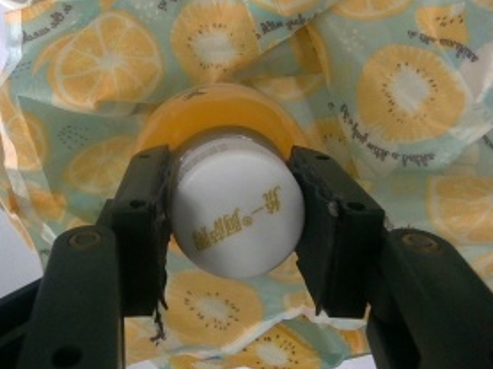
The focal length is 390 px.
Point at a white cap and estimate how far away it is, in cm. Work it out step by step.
Pixel: (236, 203)
Endpoints: (236, 135), (236, 277)
Span in the image = 277 - 135 = 142 px
Actual span ≈ 3.3 cm
Depth = focal length · actual span / span in the image = 390 · 3.3 / 142 = 9.1 cm
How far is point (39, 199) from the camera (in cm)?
22.1
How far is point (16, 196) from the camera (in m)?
0.215
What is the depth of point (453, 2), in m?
0.174
